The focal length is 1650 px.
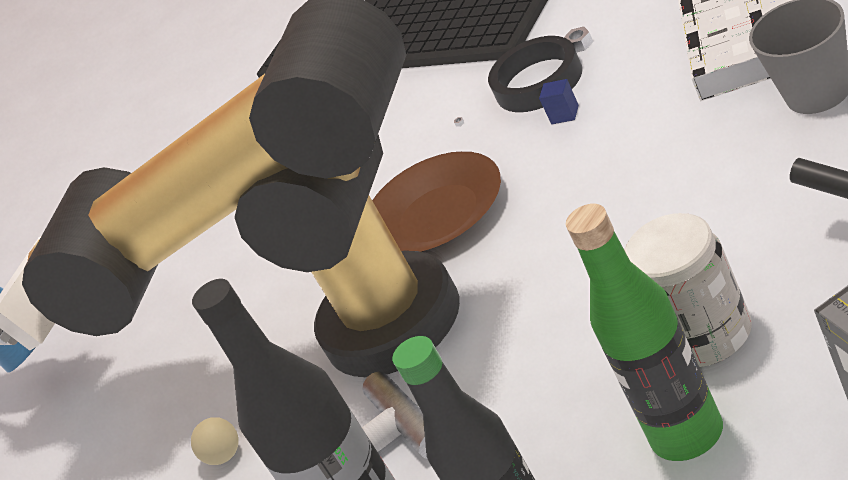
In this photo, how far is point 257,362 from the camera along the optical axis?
46.19 inches

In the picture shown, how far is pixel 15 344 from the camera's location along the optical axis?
1.638 metres

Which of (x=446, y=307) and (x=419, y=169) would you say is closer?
(x=446, y=307)

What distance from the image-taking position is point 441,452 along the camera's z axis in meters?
1.158

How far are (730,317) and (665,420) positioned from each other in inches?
4.60

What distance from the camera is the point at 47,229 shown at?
1.465 metres

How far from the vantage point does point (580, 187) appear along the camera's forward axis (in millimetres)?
1578

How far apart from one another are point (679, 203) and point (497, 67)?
0.331 metres

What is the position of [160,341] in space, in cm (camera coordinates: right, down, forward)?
(-26.8, 10.3, 167.6)

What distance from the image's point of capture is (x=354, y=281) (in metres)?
1.454

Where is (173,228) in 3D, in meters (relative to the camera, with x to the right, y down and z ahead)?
(-0.215, -0.010, 1.414)

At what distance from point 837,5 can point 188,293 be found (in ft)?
2.340

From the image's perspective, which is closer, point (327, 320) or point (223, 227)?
point (327, 320)

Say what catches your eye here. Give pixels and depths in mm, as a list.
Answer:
- nut (579, 38): 1748 mm

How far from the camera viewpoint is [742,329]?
132.2cm

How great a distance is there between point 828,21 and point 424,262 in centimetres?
43.3

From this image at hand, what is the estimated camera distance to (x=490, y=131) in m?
1.712

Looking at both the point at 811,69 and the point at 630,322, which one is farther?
the point at 811,69
